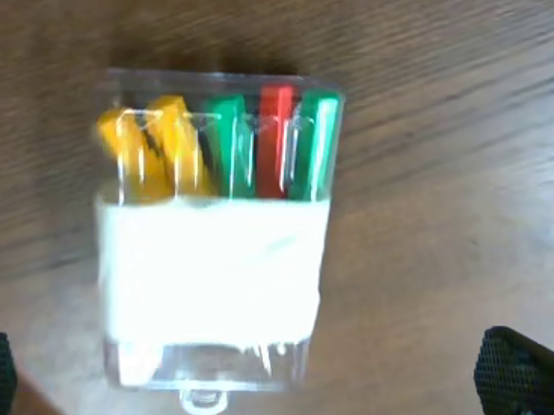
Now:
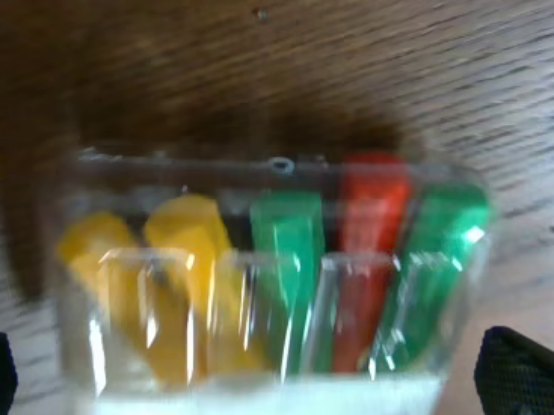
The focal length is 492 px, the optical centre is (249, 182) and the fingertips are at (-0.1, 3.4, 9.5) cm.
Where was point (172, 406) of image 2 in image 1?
[160, 212]
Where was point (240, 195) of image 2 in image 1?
[198, 98]
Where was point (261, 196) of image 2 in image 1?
[210, 97]
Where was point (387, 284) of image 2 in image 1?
[283, 135]
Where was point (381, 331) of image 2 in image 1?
[282, 171]
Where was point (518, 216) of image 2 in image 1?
[382, 125]
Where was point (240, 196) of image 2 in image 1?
[197, 93]
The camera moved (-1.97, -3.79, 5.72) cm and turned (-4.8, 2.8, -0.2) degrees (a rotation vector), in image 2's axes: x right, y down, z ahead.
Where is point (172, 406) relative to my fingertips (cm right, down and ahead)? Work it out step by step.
Same point in image 1: (160, 212)
Lens distortion: small
Corrected for the turn = (160, 212) rotated by (4.8, -2.8, 0.2) degrees = (135, 170)
Parallax in y = 170 - 406 = -236 px
Pixels from centre = 170 - 182 = -12 px
Depth = (focal length * move down - pixels from centre * move ahead) / parallax = (492 * (-3.79) - (-12) * 5.72) / (-236) = (-1864.68 - (-68.64)) / (-236) = -1796.04 / (-236) = 7.6 cm
Right of the camera = (x - centre x) * depth / focal length = (172 - 249) * 7.6 / 492 = -1.2 cm
Down from the camera = (y - centre y) * depth / focal length = (406 - 182) * 7.6 / 492 = 3.5 cm
From the fingertips = (right, down, depth) - fingertips = (-1.2, 3.5, 7.6) - (-0.1, 3.4, 9.5) = (-1.1, 0.1, -1.9) cm
If I closed now, would that point be between the fingertips? yes
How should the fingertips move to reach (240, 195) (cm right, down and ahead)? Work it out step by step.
Same point in image 1: (198, 98)
Lens distortion: small
Corrected for the turn = (198, 98) rotated by (4.8, -2.8, 0.2) degrees = (173, 54)
Parallax in y = 54 - 195 = -141 px
Pixels from centre = 54 - 182 = -128 px
Depth = (focal length * move down - pixels from centre * move ahead) / parallax = (492 * (-3.79) - (-128) * 5.72) / (-141) = (-1864.68 - (-732.16)) / (-141) = -1132.52 / (-141) = 8.0 cm
Right of the camera = (x - centre x) * depth / focal length = (240 - 249) * 8.0 / 492 = -0.1 cm
Down from the camera = (y - centre y) * depth / focal length = (195 - 182) * 8.0 / 492 = 0.2 cm
From the fingertips = (right, down, depth) - fingertips = (-0.1, 0.2, 8.0) - (-0.1, 3.4, 9.5) = (0.0, -3.2, -1.5) cm
If I closed now, would that point be between the fingertips? no
